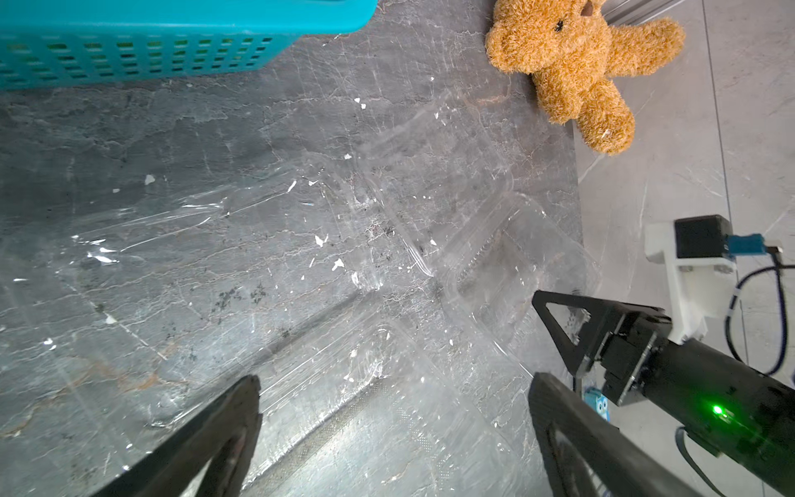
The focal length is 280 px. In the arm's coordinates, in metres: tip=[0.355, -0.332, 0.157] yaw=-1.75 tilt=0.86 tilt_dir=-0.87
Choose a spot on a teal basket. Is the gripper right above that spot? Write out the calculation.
Teal basket: pixel (216, 30)
Where the gripper would land: (286, 336)
Gap right in the image ≈ -0.060 m
Gap up in the image ≈ 0.127 m
Image right, in the arm's axes = (cos(yaw), sin(yaw)) = (cos(-1.75), sin(-1.75)) = (-0.178, -0.984)
Image up, in the arm's axes = (-sin(yaw), cos(yaw)) = (0.984, -0.178)
Move = gap right · image right + gap up · image up = -0.060 · (-0.178, -0.984) + 0.127 · (0.984, -0.178) = (0.136, 0.036) m
New position = tip + move = (0.355, -0.332) + (0.136, 0.036) = (0.491, -0.296) m
Distance to move = √(0.136² + 0.036²) = 0.141 m
Lined up (within 0.02 m)? 0.141 ≥ 0.02, so no
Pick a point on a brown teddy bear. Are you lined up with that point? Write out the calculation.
Brown teddy bear: pixel (553, 40)
Where the gripper would land: (286, 336)
Gap right in the image ≈ 0.287 m
Gap up in the image ≈ 0.321 m
Image right, in the arm's axes = (cos(yaw), sin(yaw)) = (cos(-1.75), sin(-1.75)) = (-0.178, -0.984)
Image up, in the arm's axes = (-sin(yaw), cos(yaw)) = (0.984, -0.178)
Move = gap right · image right + gap up · image up = 0.287 · (-0.178, -0.984) + 0.321 · (0.984, -0.178) = (0.265, -0.340) m
New position = tip + move = (0.355, -0.332) + (0.265, -0.340) = (0.620, -0.672) m
Distance to move = √(0.265² + (-0.340)²) = 0.431 m
Lined up (within 0.02 m)? 0.431 ≥ 0.02, so no
